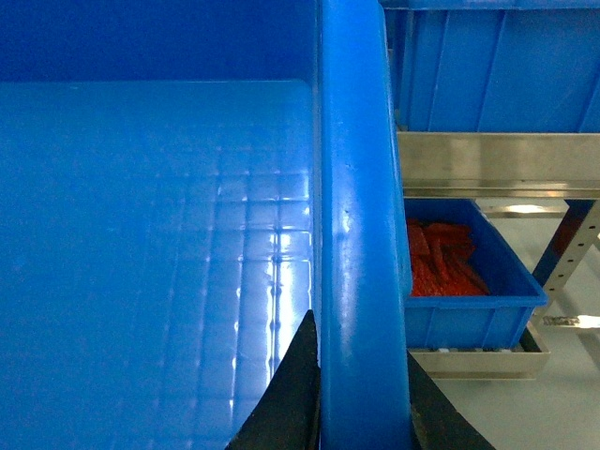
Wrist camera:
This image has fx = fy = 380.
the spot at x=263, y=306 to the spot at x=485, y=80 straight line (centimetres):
43.1
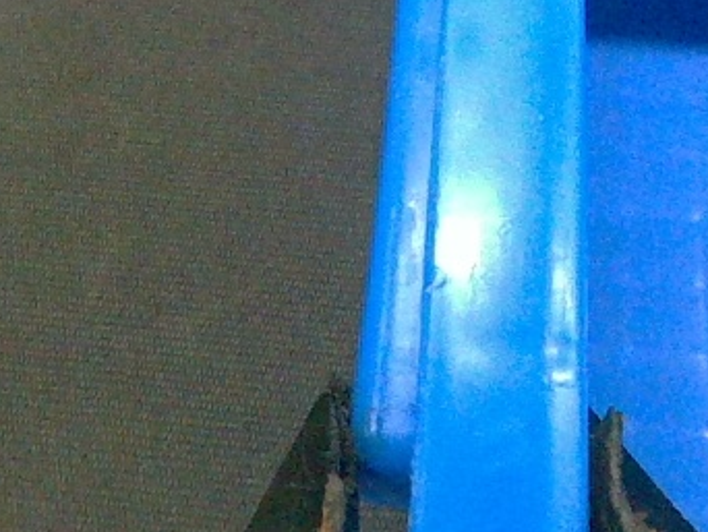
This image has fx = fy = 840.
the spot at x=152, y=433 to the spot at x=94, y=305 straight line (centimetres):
4.4
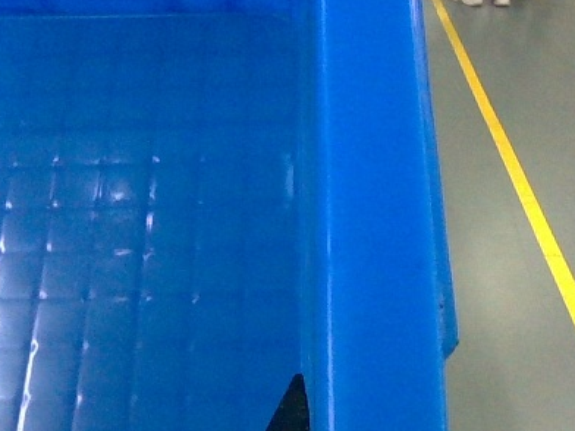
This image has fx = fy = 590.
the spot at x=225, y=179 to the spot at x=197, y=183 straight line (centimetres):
1.2
